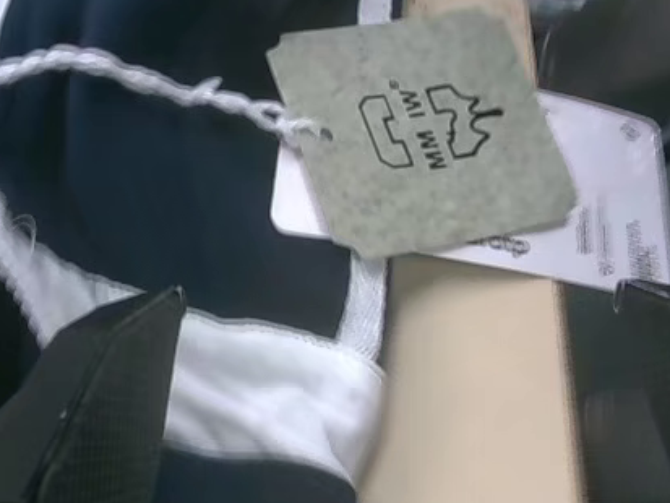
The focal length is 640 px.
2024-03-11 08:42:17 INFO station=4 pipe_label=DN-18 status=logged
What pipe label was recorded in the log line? The pipe label recorded was DN-18.
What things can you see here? There are dark and white fabric, paper tags, a twisted white cord, a tan strip and dark gripper parts.
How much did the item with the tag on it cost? Can't tell from the photo.
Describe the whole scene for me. This is a close, slightly blurry view of dark navy fabric with white trim, with tags lying over it. A twisted white cord runs in from the left, and a tan strip runs down beside the fabric. Dark parts, likely the gripper's, show at the edges.
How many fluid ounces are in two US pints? 32 US fluid ounces
Could you estimate how much farther the grey-green tag at x=417, y=127 is from the camera than the surface at x=15, y=122 (inches)? Round it. Tell me briefly. by 2 in
